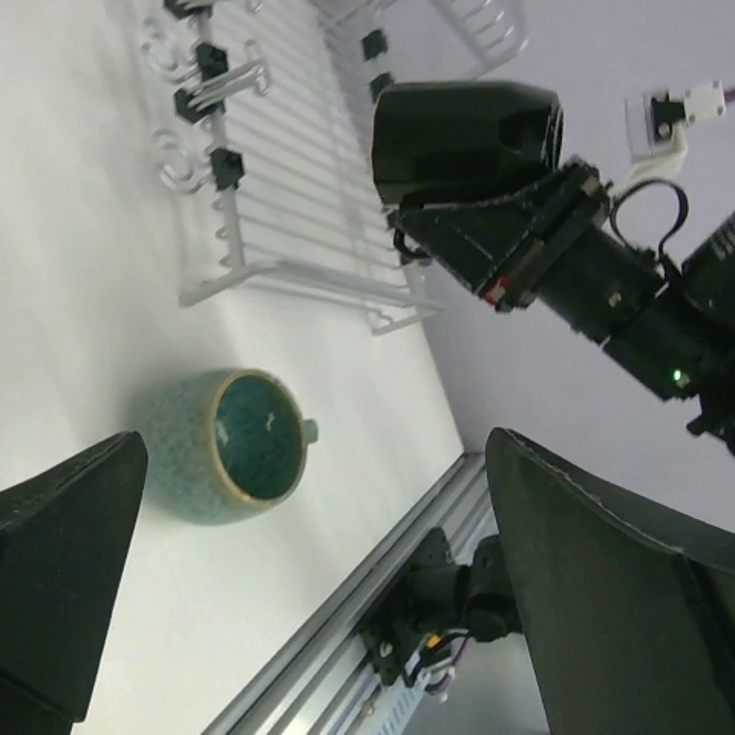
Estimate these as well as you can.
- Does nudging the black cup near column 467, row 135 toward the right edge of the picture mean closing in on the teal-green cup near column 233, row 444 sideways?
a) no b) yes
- a)
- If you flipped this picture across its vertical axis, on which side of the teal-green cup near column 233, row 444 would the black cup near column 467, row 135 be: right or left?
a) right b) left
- b)
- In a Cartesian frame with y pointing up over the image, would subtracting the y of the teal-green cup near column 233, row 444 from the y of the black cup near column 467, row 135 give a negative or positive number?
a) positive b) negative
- a)
